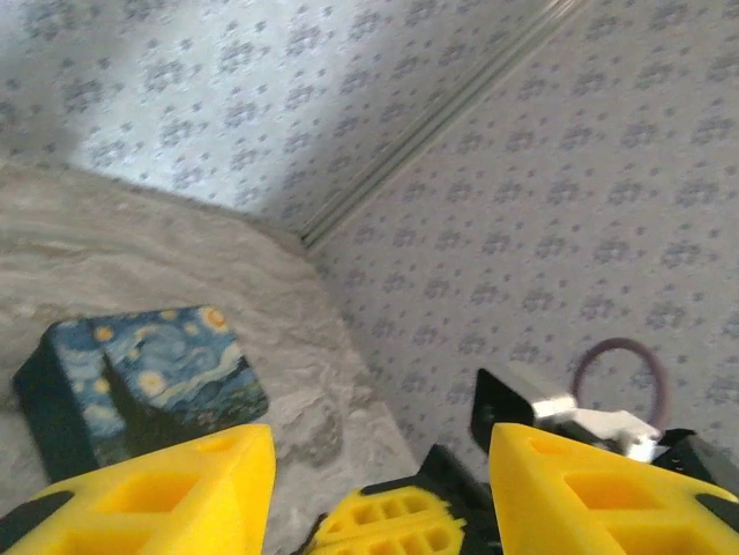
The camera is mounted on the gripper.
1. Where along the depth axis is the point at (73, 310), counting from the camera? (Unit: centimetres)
Approximately 44.0 centimetres.
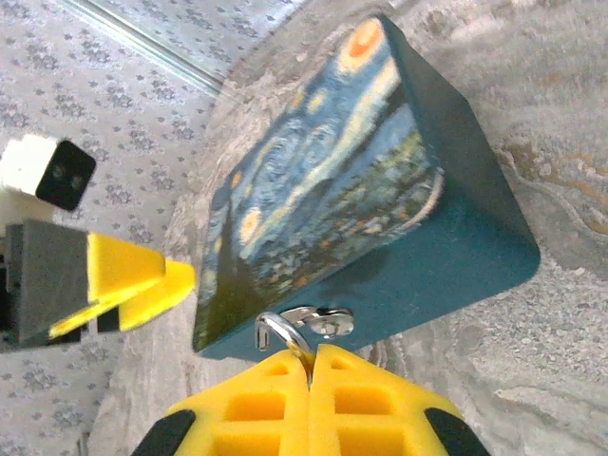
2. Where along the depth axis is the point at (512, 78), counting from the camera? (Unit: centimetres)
Approximately 19.4 centimetres.
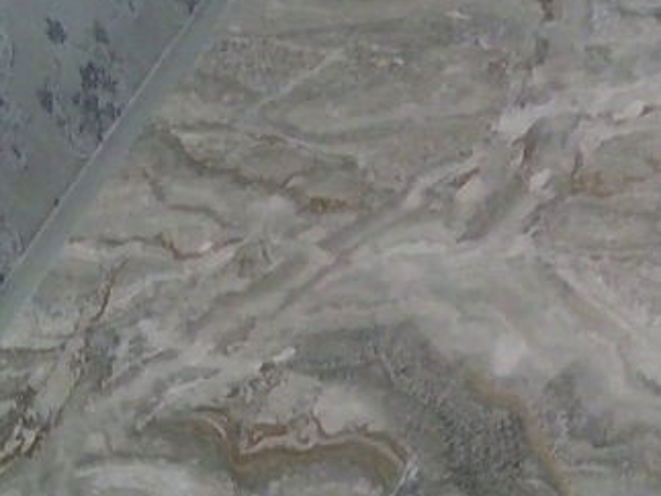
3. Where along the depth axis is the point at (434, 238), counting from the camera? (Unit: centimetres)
Approximately 28.2 centimetres.
